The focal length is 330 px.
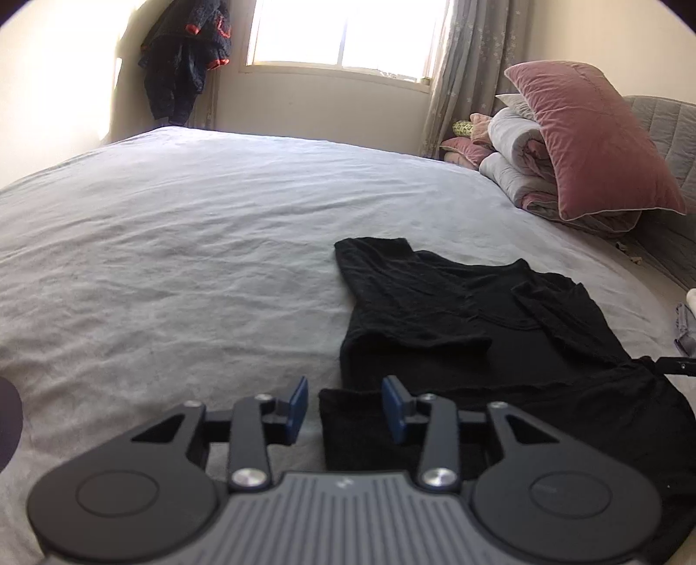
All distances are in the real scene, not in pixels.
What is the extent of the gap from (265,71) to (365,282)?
8.059 ft

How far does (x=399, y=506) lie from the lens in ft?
0.169

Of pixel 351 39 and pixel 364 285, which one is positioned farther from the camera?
pixel 351 39

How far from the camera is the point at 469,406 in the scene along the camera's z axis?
0.183 metres

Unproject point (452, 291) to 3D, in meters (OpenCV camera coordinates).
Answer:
(0.106, -0.015, 0.308)

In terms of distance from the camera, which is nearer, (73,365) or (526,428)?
(526,428)

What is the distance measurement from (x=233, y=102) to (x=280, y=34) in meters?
0.673

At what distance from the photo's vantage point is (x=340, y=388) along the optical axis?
0.639ft

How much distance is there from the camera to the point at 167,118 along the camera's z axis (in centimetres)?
170.7

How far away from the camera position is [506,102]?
38.33 inches

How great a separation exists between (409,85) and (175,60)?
1.664 metres

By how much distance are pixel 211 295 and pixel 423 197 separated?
552 mm

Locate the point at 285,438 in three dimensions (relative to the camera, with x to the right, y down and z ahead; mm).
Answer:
(-20, 44, 100)

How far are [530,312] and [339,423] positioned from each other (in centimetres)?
25.1

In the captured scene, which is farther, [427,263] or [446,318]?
[427,263]

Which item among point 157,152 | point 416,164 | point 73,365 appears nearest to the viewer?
point 73,365

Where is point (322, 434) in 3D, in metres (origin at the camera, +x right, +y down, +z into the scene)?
(-0.011, 0.066, 0.158)

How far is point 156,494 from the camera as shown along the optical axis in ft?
0.159

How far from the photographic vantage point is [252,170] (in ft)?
2.138

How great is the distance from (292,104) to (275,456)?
2507 millimetres

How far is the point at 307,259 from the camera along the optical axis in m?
0.332

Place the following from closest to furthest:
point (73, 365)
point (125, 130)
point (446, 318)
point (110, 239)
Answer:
point (73, 365)
point (446, 318)
point (110, 239)
point (125, 130)

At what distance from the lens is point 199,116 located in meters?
1.994
